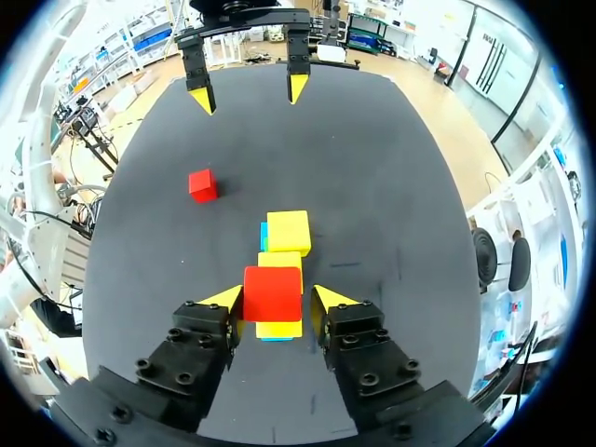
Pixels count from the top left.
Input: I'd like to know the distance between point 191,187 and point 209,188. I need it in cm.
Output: Somewhere around 2.4 cm.
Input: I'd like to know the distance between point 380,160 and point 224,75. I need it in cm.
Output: Somewhere around 43.9 cm.
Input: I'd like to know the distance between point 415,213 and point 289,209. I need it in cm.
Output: Somewhere around 18.5 cm.
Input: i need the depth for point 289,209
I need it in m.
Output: 0.245 m or so.
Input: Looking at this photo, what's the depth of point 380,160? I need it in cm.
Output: It's about 28.0 cm away.
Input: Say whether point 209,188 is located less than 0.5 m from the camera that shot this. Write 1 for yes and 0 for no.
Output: 1
